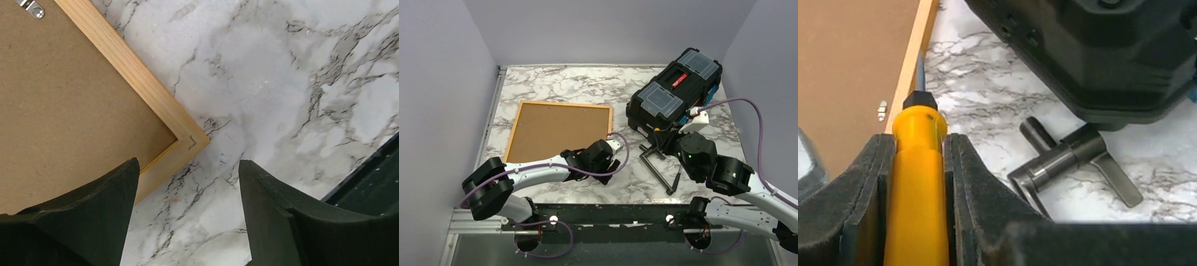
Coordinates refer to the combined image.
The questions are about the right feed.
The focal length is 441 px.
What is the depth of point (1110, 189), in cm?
38.0
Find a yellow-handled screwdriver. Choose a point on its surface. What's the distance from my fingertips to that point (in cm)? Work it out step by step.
Where the fingertips would meet: pixel (922, 146), depth ≈ 14.9 cm
Yellow-handled screwdriver: pixel (916, 220), depth ≈ 10.3 cm
Forward = object depth − fingertip depth = 10.3 − 14.9 = -4.6 cm
Right of the fingertips ≈ 0.0 cm
Down from the fingertips ≈ 1.1 cm
Distance = √(forward² + right² + down²) = √((-4.6)² + 0.0² + 1.1²) = 4.7 cm
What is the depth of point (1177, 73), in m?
0.26
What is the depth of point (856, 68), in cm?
50.3
